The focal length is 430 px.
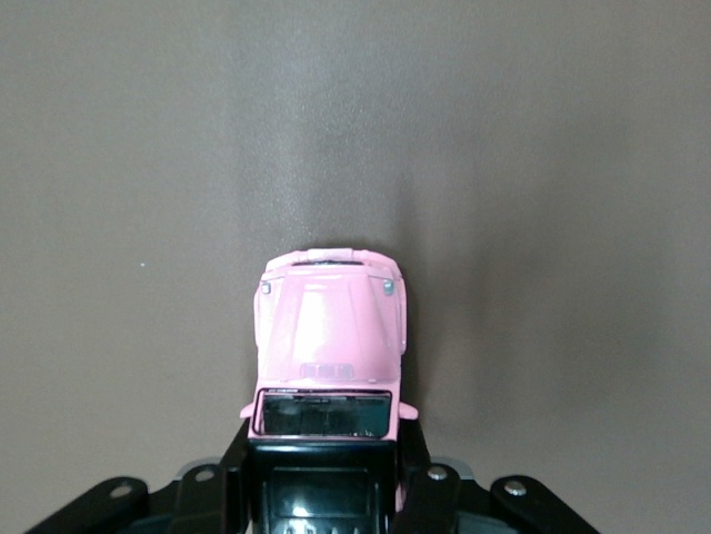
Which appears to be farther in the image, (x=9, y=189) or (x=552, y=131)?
(x=9, y=189)

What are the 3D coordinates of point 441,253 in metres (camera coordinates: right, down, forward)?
(0.030, -0.007, 0.158)

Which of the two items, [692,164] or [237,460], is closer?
[237,460]

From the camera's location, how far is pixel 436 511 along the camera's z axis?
0.094 meters

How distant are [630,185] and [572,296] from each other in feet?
0.142

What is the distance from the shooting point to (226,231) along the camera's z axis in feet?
0.539

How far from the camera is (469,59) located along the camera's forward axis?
5.81 inches

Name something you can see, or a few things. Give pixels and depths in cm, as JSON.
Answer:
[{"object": "jeep", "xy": [329, 335], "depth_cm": 13.3}]

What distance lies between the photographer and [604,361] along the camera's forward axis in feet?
0.519

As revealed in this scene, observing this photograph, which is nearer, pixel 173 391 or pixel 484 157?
pixel 484 157

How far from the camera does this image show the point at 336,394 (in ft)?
0.417

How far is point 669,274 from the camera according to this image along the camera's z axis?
15.2 centimetres

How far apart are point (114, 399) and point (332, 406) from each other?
0.359 ft

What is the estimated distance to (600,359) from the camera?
0.158m

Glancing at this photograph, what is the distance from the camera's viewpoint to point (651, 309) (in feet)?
0.505

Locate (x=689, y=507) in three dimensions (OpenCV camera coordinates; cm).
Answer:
(12.6, 9.0, 16.3)

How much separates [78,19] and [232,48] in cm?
5.9
